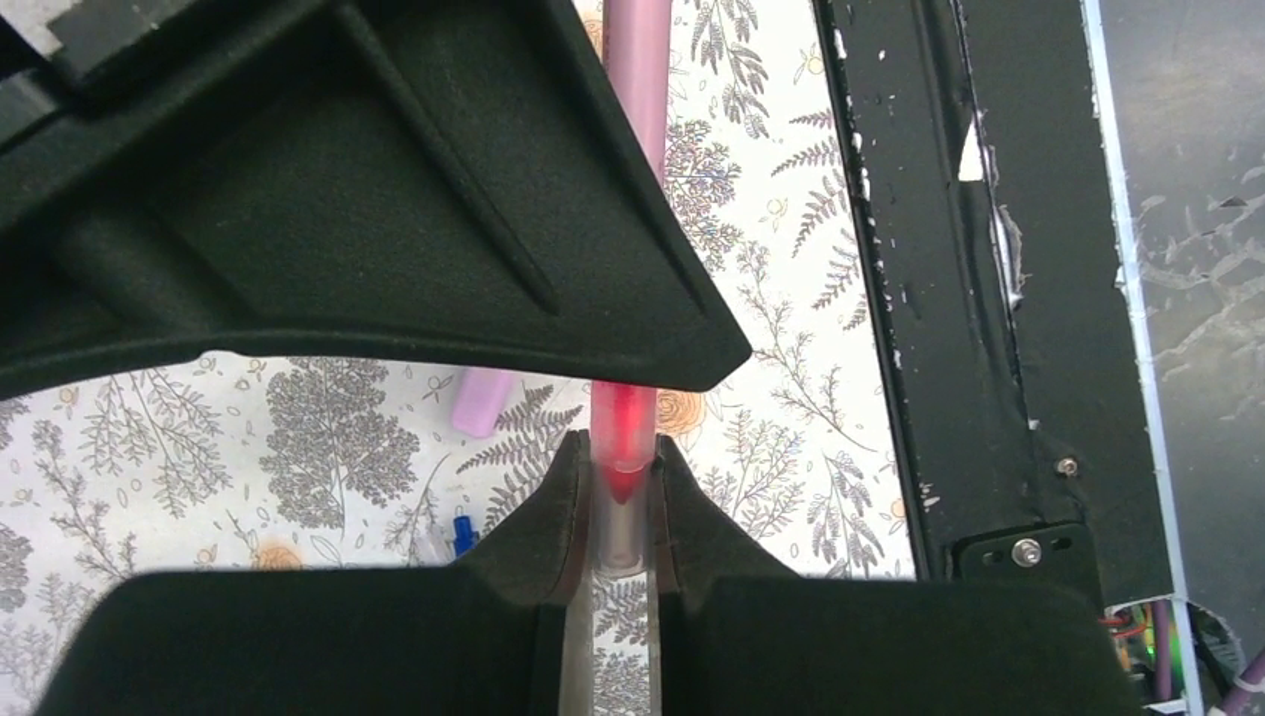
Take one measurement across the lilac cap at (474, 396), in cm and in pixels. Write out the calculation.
Physical span ~ 2.4 cm
Edges: (458, 390), (502, 408)
Apparent span = sqrt((502 - 458)**2 + (408 - 390)**2) = 48 px
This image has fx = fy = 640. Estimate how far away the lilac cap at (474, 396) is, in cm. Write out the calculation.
Depth = focal length * physical span / apparent span = 640 * 2.4 / 48 = 32.0 cm
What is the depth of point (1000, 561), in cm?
33.4
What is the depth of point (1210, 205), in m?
0.320
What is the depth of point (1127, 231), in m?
0.323
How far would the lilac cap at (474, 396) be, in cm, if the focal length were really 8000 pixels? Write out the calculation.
Depth = focal length * physical span / apparent span = 8000 * 2.4 / 48 = 400.0 cm
